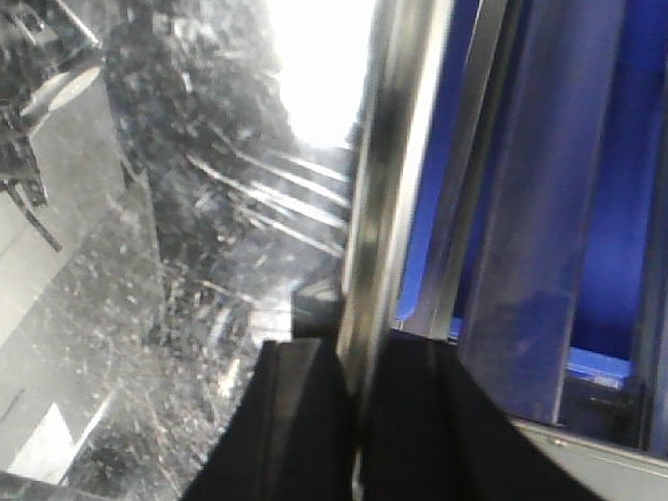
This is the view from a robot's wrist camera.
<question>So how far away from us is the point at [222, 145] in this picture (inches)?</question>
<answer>6 inches</answer>
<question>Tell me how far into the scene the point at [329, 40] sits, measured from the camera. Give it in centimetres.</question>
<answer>12 centimetres</answer>
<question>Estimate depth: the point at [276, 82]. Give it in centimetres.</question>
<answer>13 centimetres</answer>
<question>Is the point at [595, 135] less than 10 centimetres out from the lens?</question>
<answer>no</answer>
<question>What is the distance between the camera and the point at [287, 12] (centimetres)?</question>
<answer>12 centimetres</answer>
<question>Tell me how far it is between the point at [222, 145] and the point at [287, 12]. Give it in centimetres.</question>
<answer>3 centimetres</answer>
